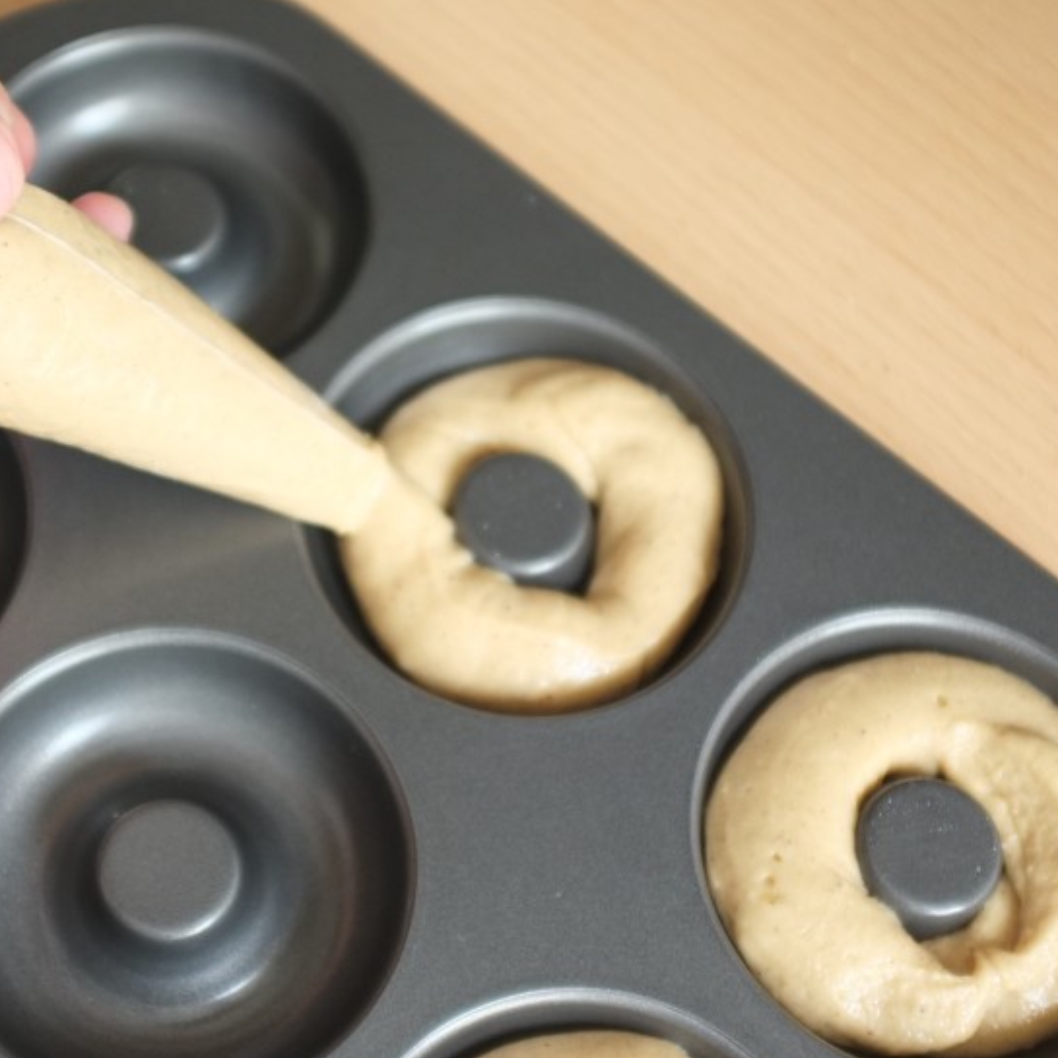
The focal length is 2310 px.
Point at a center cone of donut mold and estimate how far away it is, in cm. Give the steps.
Pixel: (926, 855)
Endpoints: (893, 781), (961, 926)
Span in pixels = sqrt((961 - 893)**2 + (926 - 781)**2) = 160 px
Physical span ~ 2.6 cm
Depth = focal length * physical span / span in pixels = 2310 * 2.6 / 160 = 37.5 cm
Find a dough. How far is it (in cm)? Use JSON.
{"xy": [855, 930], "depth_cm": 37.7}
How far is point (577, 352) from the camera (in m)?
0.440
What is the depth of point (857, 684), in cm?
39.7
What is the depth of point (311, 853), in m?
0.410
